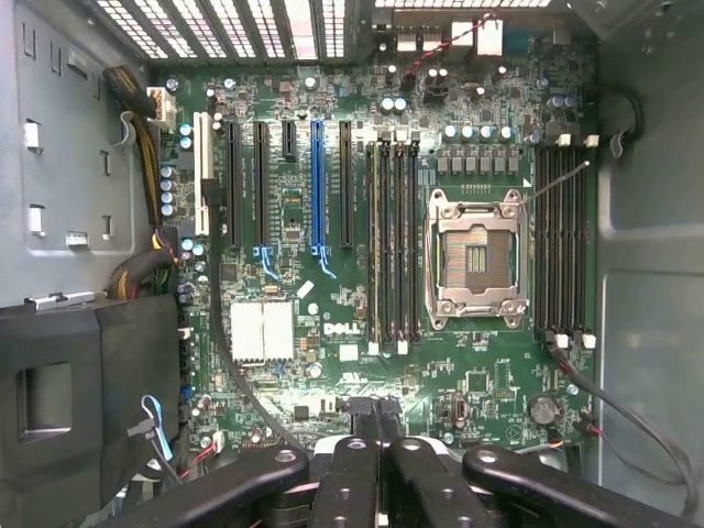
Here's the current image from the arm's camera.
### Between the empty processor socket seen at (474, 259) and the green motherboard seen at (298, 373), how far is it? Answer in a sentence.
The actual distance between the green motherboard seen at (298, 373) and the empty processor socket seen at (474, 259) is close to 15.5 cm.

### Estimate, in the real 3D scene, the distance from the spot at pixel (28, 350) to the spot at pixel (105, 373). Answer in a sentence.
The distance separating the spot at pixel (28, 350) and the spot at pixel (105, 373) is roughly 3.6 cm.

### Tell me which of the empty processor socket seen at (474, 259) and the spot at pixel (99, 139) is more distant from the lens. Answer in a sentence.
Of the empty processor socket seen at (474, 259) and the spot at pixel (99, 139), the more distant from the viewpoint is the empty processor socket seen at (474, 259).

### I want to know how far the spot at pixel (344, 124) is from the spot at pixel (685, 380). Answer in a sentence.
Between the spot at pixel (344, 124) and the spot at pixel (685, 380), the distance is 26.5 cm.

